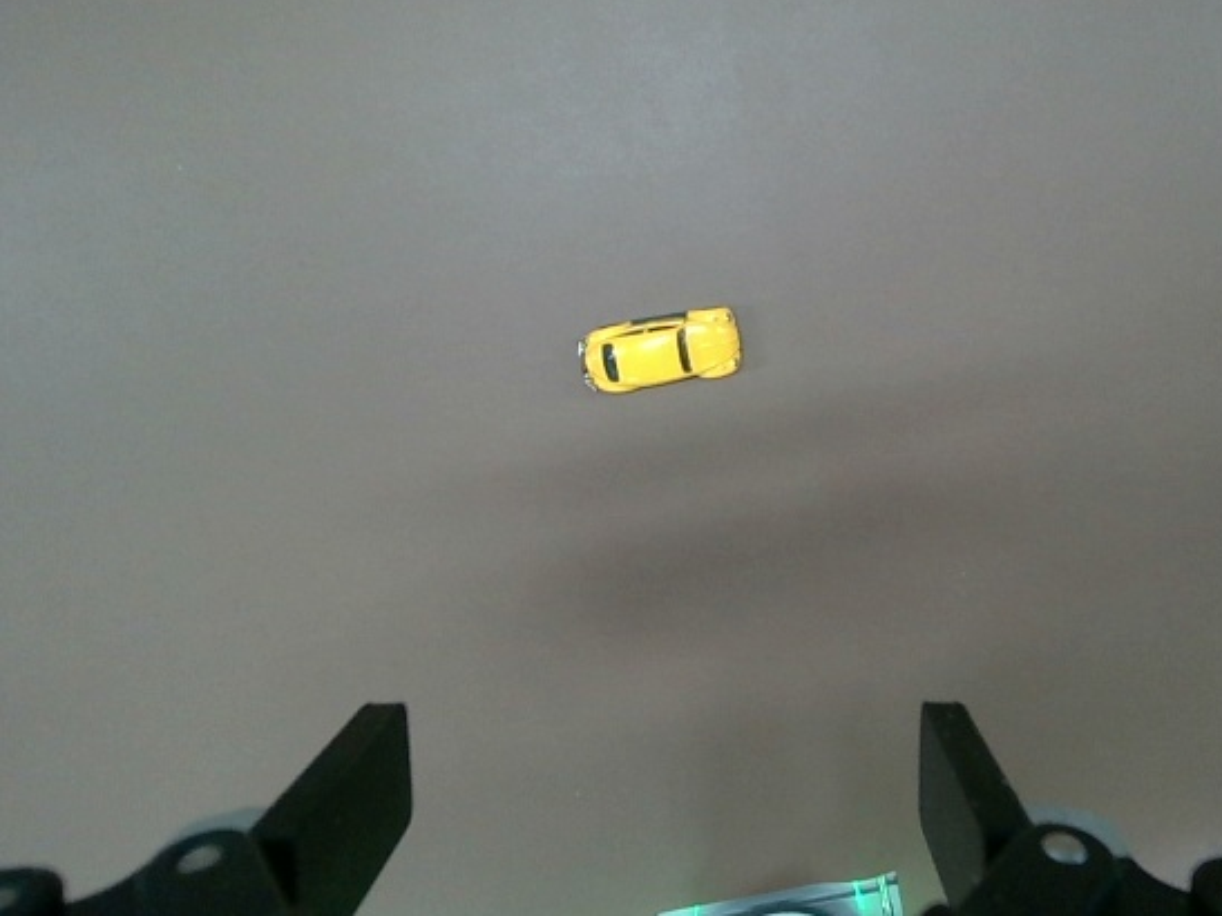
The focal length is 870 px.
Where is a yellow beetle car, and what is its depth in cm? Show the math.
Position in the image: (648, 351)
Opposite edges: (582, 363), (737, 339)
Size in the image = sqrt((737 - 582)^2 + (363 - 339)^2) = 157 px
Physical size ≈ 10.6 cm
Depth = focal length * physical size / size in the image = 870 * 10.6 / 157 = 58.7 cm
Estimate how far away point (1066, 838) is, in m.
0.10
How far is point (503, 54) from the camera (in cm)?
56.5
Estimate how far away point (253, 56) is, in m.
0.56
